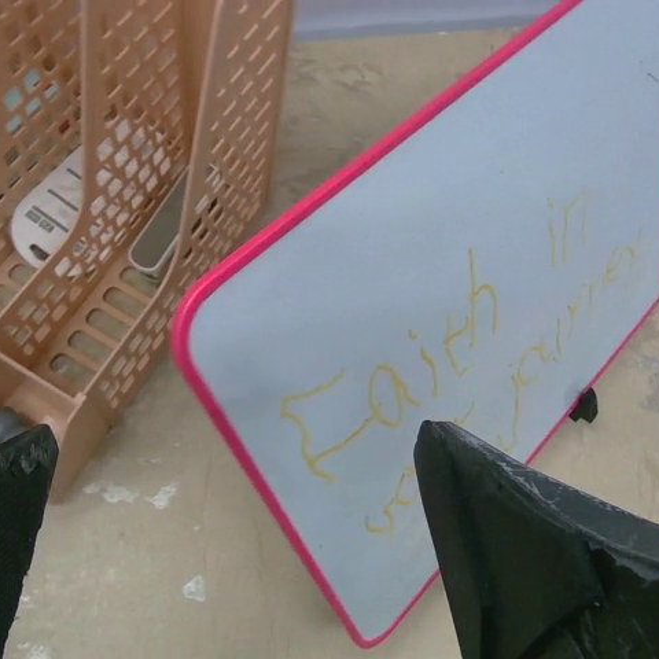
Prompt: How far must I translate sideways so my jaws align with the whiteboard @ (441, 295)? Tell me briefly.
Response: Should be 4 inches to the right.

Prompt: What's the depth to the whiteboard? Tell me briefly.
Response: Maybe 12 inches.

